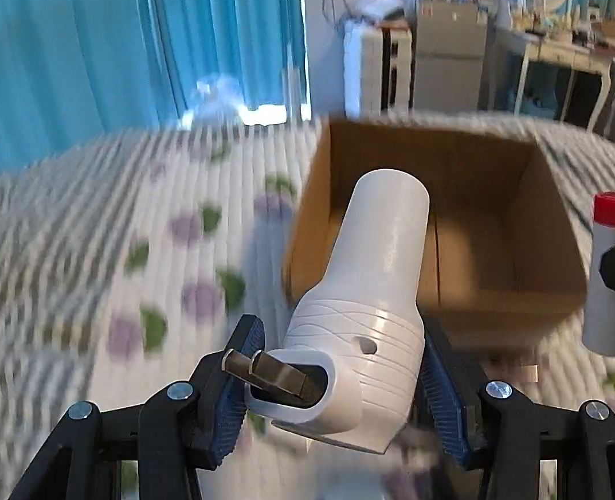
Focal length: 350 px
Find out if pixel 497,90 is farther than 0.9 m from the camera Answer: yes
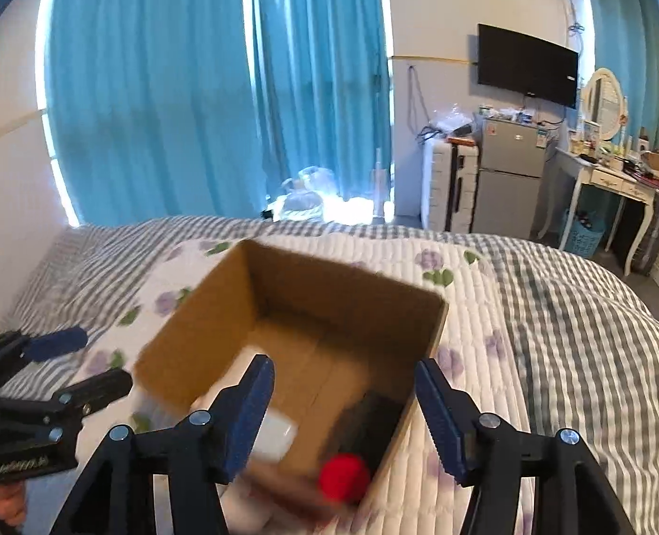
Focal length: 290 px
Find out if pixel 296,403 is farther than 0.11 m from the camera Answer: yes
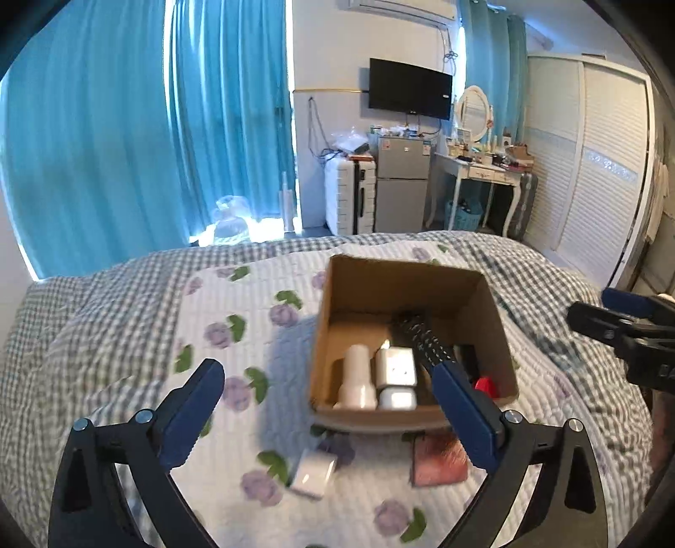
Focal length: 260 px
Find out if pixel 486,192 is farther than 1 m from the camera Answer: yes
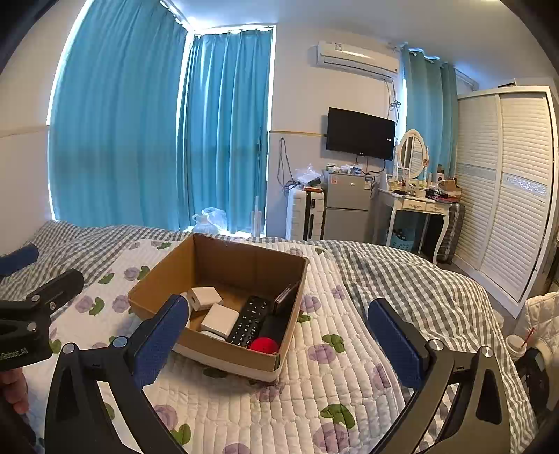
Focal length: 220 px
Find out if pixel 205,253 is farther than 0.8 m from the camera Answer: no
